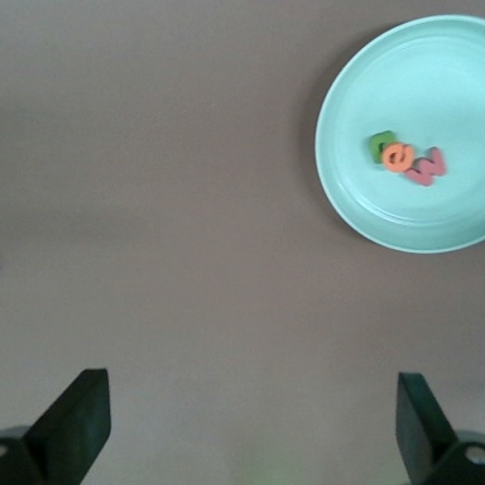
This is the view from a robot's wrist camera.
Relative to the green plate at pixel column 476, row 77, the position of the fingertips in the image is lower.
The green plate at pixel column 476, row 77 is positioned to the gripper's right.
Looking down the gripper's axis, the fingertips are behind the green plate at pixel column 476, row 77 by 24.7 cm.
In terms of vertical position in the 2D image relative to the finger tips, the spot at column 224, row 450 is further down.
